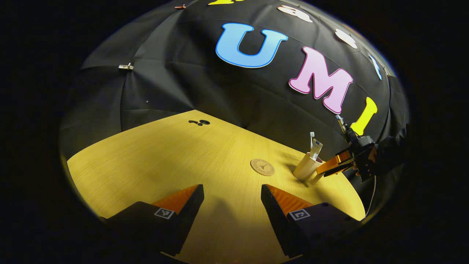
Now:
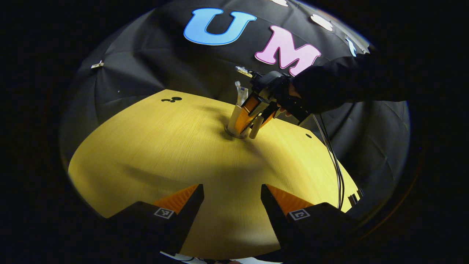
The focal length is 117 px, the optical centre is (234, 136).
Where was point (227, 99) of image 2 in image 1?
[256, 130]
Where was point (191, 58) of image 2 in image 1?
[223, 80]
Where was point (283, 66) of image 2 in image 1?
[317, 96]
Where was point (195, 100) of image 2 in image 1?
[223, 126]
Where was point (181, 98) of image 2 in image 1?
[209, 122]
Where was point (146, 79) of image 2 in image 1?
[176, 94]
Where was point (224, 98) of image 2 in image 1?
[253, 128]
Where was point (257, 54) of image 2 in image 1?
[291, 81]
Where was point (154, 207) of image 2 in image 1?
on the gripper
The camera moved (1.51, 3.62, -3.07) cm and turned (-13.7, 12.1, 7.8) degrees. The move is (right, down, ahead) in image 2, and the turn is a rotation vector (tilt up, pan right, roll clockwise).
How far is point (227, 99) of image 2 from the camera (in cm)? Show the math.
Match in image 1: (256, 130)
Lens distortion: too large to triangulate
Depth by eye ~ 64.4 cm
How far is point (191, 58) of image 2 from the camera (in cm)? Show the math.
Match in image 1: (223, 80)
Lens distortion: too large to triangulate
Depth by eye ~ 43.7 cm
